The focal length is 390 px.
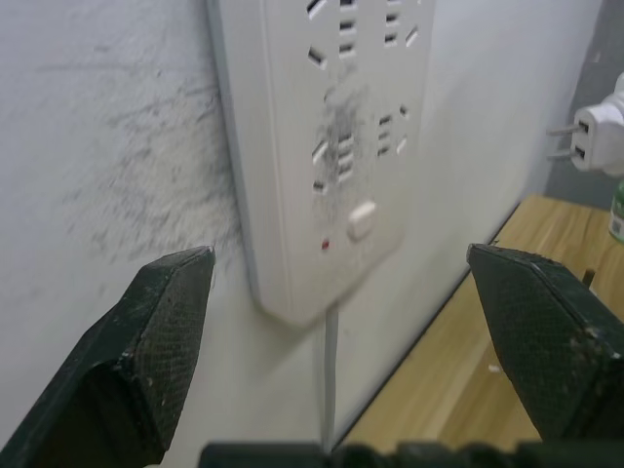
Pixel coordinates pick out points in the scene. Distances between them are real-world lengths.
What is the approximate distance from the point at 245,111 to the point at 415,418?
27.1 centimetres

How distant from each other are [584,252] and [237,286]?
44.6 centimetres

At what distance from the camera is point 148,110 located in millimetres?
106

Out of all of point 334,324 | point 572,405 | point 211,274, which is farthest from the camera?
point 334,324

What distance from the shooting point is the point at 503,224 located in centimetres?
52.0

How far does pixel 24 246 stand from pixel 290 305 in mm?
85

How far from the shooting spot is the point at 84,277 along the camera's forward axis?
0.364 ft

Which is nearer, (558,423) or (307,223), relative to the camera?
(558,423)

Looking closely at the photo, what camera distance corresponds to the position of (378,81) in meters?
0.135

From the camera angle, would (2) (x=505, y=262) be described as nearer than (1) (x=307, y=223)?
Yes

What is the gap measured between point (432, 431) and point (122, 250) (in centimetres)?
26.2

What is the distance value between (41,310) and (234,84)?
0.270 ft

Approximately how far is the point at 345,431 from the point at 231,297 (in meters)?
0.199

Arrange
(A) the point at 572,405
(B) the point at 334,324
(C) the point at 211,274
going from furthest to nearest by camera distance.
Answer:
(B) the point at 334,324 → (C) the point at 211,274 → (A) the point at 572,405

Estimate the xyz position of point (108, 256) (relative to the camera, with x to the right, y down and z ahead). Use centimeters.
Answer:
(-5.9, 0.7, 11.4)

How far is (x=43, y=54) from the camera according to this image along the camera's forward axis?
84mm

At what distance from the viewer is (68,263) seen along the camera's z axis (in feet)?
0.349

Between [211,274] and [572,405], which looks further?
[211,274]

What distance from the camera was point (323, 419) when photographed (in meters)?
0.273

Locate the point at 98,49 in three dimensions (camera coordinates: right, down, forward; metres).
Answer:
(-0.050, -0.044, 0.092)

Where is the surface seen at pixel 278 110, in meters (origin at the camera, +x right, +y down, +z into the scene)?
(-0.008, -0.034, 0.105)

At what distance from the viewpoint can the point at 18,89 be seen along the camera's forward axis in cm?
8.3

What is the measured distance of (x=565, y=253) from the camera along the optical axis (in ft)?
1.431
